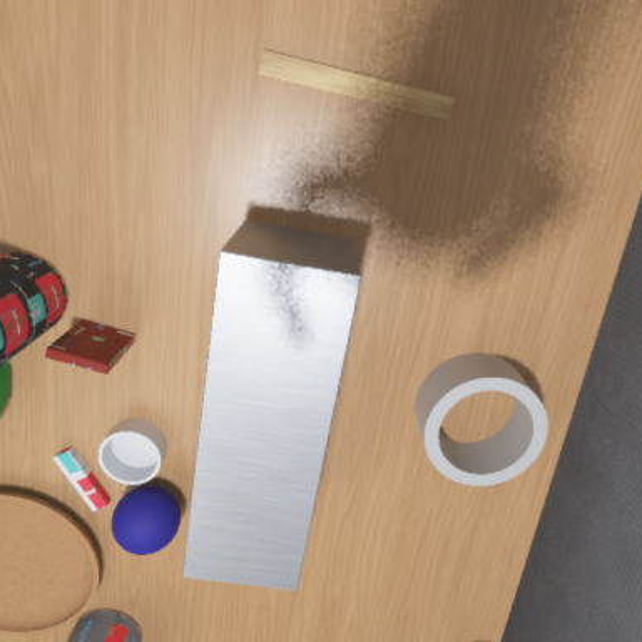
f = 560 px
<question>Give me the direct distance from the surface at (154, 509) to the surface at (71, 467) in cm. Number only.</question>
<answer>8.7</answer>
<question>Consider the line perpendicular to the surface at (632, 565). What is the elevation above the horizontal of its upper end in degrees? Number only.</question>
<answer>0</answer>
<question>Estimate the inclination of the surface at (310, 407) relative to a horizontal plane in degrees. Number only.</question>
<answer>0</answer>
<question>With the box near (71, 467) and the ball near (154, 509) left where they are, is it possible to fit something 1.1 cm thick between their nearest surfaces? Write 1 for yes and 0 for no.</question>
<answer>1</answer>
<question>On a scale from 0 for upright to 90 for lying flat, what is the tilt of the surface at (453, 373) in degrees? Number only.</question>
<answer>0</answer>
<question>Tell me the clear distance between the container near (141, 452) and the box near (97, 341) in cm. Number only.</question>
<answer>7.0</answer>
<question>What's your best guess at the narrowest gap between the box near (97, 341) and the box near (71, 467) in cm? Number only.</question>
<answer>11.1</answer>
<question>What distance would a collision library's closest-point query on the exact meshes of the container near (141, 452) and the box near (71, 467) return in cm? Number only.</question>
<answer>2.6</answer>
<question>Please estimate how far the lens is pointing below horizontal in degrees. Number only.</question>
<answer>70</answer>
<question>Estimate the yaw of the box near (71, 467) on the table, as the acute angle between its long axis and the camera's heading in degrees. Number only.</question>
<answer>26</answer>
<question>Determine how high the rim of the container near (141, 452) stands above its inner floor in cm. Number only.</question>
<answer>2.1</answer>
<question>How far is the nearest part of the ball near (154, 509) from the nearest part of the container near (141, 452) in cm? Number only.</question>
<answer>0.5</answer>
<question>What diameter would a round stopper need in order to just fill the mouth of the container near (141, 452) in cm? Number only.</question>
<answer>4.6</answer>
